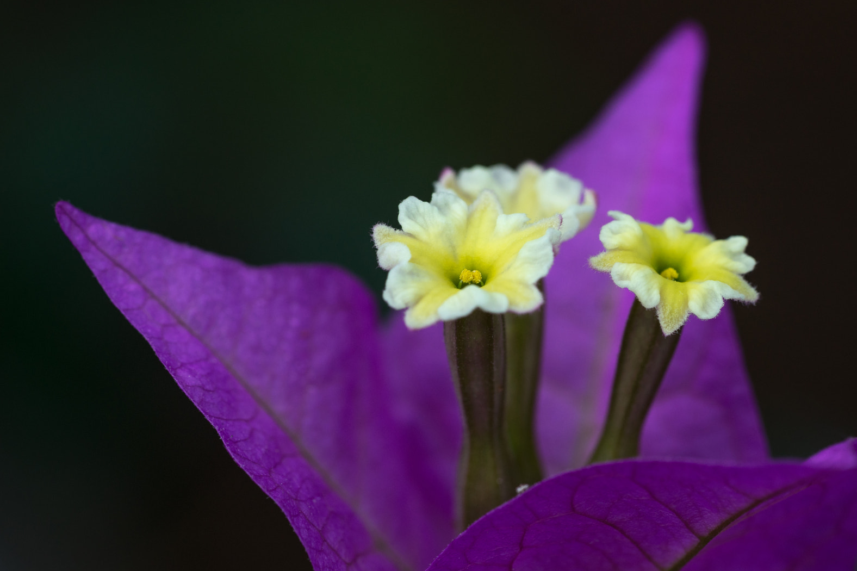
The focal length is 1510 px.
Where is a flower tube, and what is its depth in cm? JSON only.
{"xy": [470, 308], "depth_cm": 6.6}
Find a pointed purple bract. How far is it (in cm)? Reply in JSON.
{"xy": [597, 309], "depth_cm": 8.8}
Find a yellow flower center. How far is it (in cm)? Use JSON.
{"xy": [661, 277], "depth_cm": 7.0}
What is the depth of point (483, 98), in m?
0.120
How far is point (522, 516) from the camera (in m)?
0.068
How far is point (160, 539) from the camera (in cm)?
11.7
